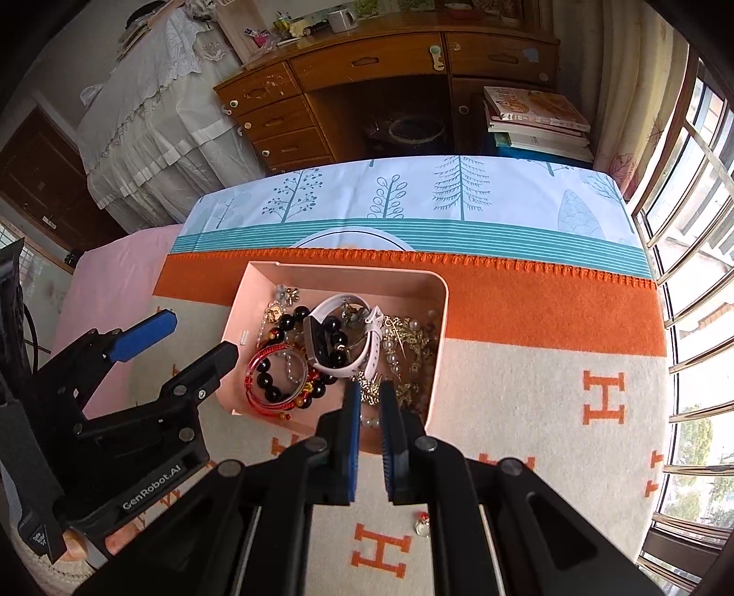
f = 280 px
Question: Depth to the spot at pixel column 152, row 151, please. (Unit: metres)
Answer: 0.865 m

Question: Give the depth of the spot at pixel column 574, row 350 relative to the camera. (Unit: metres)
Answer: 0.183 m

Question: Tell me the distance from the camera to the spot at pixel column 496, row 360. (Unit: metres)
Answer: 0.201 m

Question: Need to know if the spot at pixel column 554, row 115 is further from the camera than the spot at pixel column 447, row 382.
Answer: Yes

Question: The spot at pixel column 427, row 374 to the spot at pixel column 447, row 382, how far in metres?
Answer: 0.020 m

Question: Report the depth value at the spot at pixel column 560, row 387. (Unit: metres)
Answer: 0.177 m

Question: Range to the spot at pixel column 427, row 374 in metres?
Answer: 0.198 m

